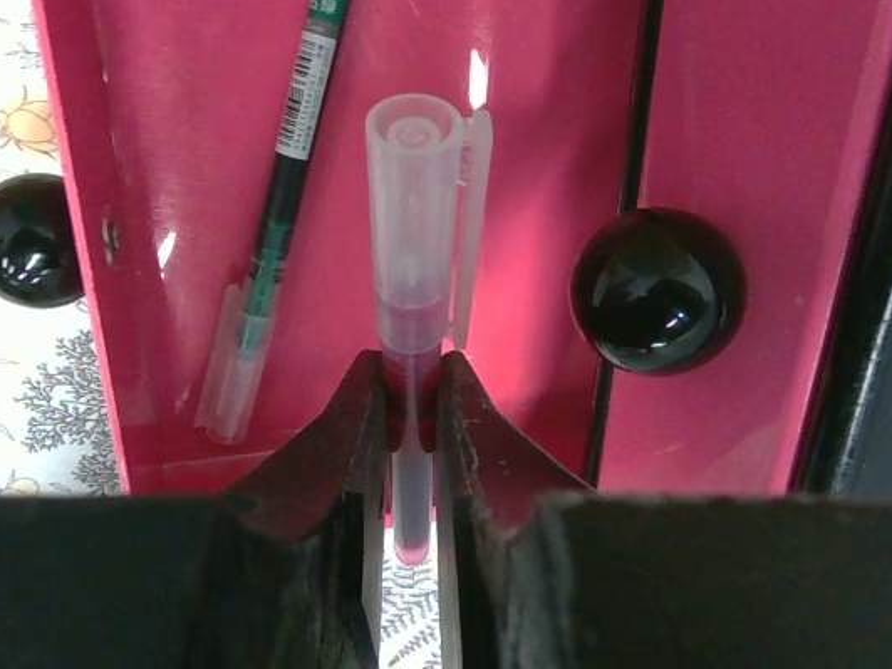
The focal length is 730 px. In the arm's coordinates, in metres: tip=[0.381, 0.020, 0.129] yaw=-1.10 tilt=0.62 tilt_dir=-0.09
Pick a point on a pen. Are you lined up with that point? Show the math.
Pen: pixel (248, 304)
Spot straight below the gripper: (340, 272)
Gap right in the picture ≈ -0.026 m
Gap up in the picture ≈ -0.004 m
Picture right, in the arm's axes = (cos(yaw), sin(yaw)) = (cos(-1.10), sin(-1.10)) = (0.454, -0.891)
Picture up, in the arm's axes = (-sin(yaw), cos(yaw)) = (0.891, 0.454)
Move = gap right * picture right + gap up * picture up = -0.026 * (0.454, -0.891) + (-0.004) * (0.891, 0.454) = (-0.015, 0.021) m
Goal = tip + move = (0.381, 0.020) + (-0.015, 0.021) = (0.366, 0.041) m
Distance to move = sqrt((-0.015)^2 + 0.021^2) = 0.026 m
Lined up (within 0.02 m)? 0.026 >= 0.02, so no
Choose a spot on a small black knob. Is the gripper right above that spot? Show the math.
Small black knob: pixel (20, 248)
Spot straight below the gripper: (340, 272)
Gap right in the picture ≈ -0.075 m
Gap up in the picture ≈ 0.021 m
Picture right, in the arm's axes = (cos(yaw), sin(yaw)) = (cos(-1.10), sin(-1.10)) = (0.454, -0.891)
Picture up, in the arm's axes = (-sin(yaw), cos(yaw)) = (0.891, 0.454)
Move = gap right * picture right + gap up * picture up = -0.075 * (0.454, -0.891) + 0.021 * (0.891, 0.454) = (-0.015, 0.076) m
Goal = tip + move = (0.381, 0.020) + (-0.015, 0.076) = (0.366, 0.096) m
Distance to move = sqrt((-0.015)^2 + 0.076^2) = 0.077 m
Lined up (within 0.02 m)? 0.077 >= 0.02, so no
